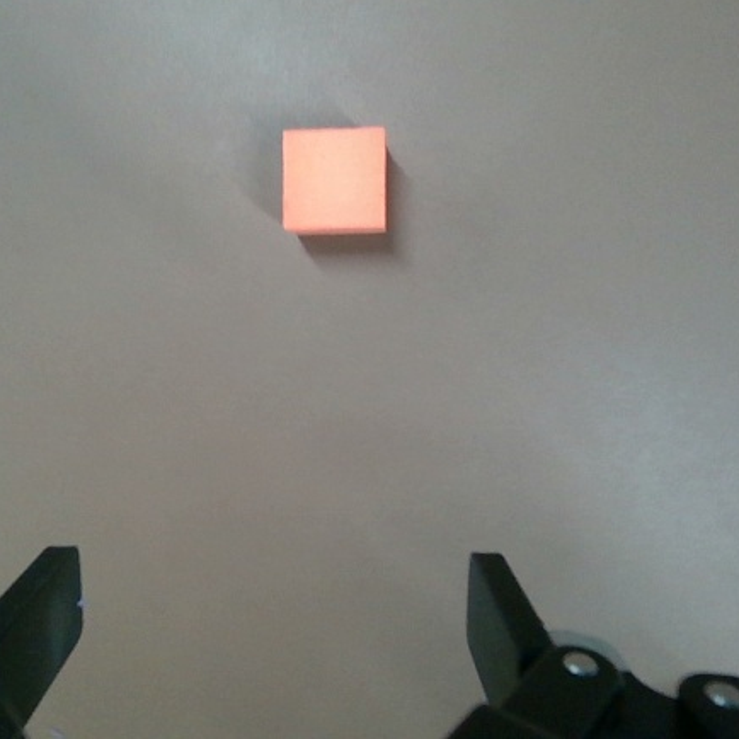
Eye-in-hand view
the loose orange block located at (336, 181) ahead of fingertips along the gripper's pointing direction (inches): 9.8
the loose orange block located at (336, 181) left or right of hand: right
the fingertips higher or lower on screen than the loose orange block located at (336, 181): lower
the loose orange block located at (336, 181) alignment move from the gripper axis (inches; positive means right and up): (0.8, 5.3)
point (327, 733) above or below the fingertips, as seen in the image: below
